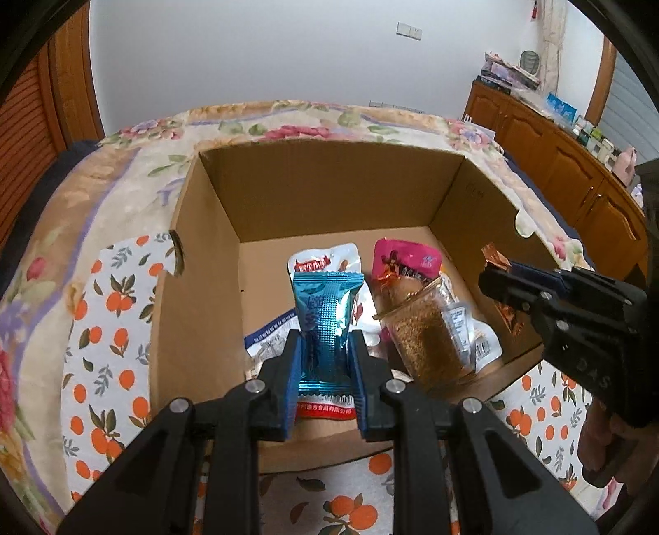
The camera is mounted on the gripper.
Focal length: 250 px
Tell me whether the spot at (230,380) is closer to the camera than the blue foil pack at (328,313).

no

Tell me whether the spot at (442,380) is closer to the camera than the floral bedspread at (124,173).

yes

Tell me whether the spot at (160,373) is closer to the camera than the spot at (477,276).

yes

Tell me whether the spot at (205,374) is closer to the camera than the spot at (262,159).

yes

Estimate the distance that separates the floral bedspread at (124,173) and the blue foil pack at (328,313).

57.4 centimeters

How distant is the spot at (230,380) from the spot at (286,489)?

10.6 centimeters

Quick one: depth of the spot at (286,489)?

14.7 centimeters

